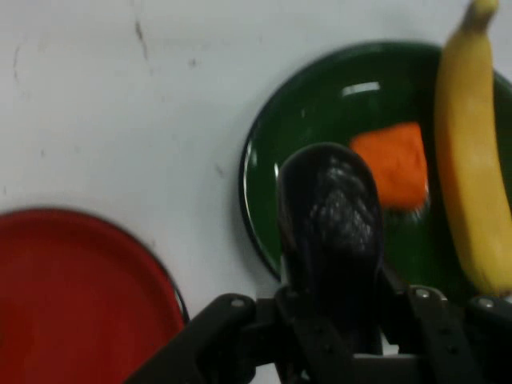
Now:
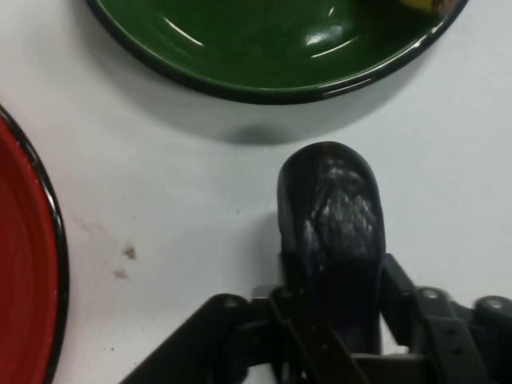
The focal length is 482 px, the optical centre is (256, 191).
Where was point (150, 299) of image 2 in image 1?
out of view
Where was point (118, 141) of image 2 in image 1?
hidden
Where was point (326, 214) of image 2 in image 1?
moved
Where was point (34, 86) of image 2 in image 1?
[200, 255]
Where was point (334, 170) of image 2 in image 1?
moved
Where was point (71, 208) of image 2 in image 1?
hidden
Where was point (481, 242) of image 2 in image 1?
out of view
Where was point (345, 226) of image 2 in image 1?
moved
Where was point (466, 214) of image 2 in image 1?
out of view
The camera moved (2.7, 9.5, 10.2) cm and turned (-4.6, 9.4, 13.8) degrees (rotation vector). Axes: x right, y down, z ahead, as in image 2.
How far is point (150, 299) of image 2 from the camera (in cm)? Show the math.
Match in image 1: out of view, so can't triangulate
Estimated depth ≈ 25.0 cm
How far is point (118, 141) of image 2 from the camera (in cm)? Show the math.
Match in image 1: hidden, so can't triangulate
Estimated depth ≈ 26.4 cm
